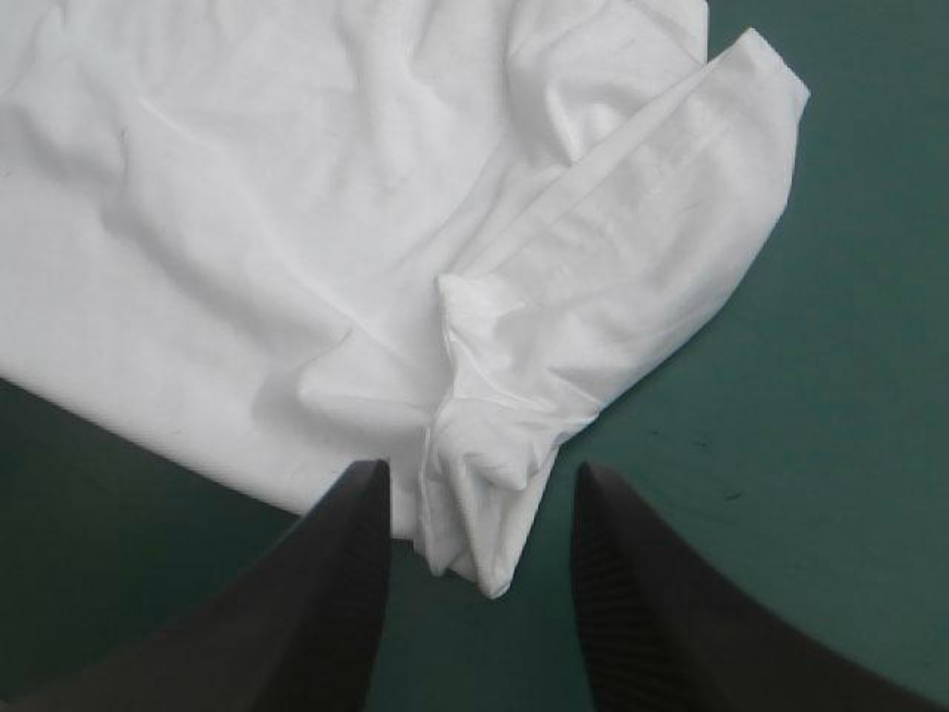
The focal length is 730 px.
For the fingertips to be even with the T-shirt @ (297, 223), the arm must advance 9.7 in.
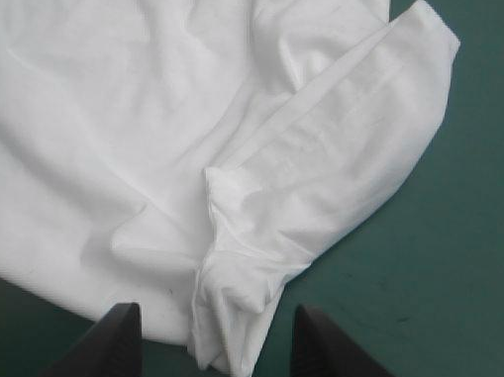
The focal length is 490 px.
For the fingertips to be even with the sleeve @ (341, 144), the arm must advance 8.3 in.
